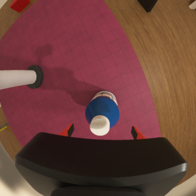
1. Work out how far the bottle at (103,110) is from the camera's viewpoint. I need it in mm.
164mm.
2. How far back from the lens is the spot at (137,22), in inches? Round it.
39in.
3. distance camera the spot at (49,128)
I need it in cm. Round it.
36cm.
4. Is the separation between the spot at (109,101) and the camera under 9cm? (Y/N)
N.
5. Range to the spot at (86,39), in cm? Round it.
27cm.
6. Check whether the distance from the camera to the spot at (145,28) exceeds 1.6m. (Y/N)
N.
